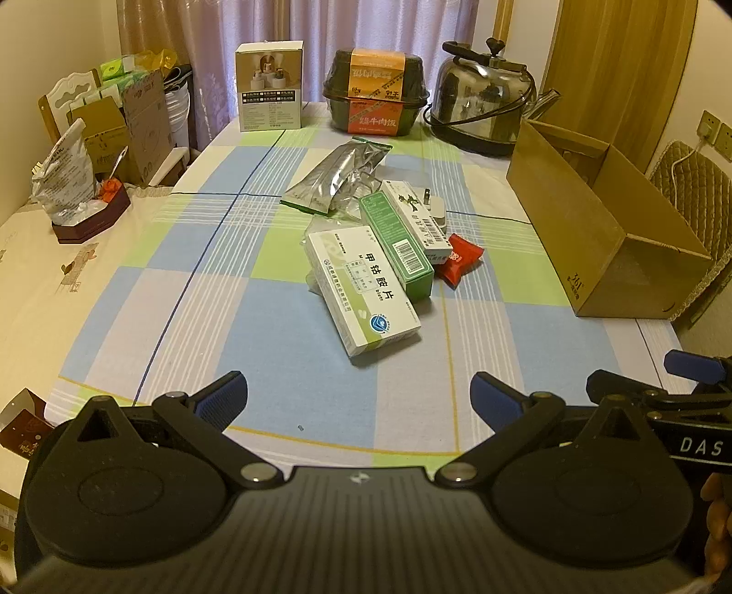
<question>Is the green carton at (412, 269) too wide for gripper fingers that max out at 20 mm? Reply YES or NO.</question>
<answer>YES</answer>
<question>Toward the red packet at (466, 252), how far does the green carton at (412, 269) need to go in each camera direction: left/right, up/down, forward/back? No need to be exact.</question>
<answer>right: 80 mm; up: 27 mm; forward: 84 mm</answer>
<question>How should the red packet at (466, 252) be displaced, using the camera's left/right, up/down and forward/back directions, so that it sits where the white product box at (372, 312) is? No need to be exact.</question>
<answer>left: 119 mm; down: 67 mm; back: 97 mm</answer>
